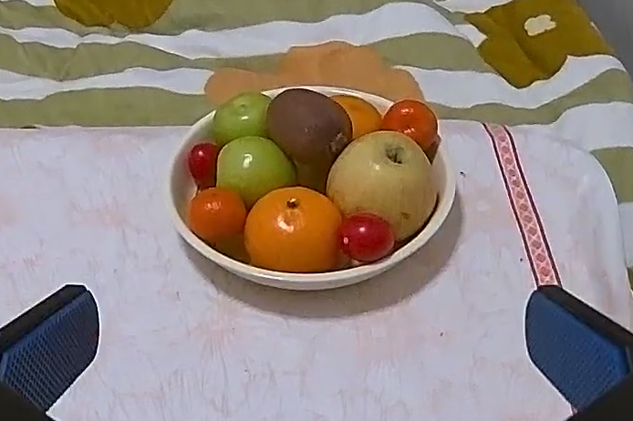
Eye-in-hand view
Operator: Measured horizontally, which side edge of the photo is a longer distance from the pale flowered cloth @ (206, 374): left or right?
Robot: right
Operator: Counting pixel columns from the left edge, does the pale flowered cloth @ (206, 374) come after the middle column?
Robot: no
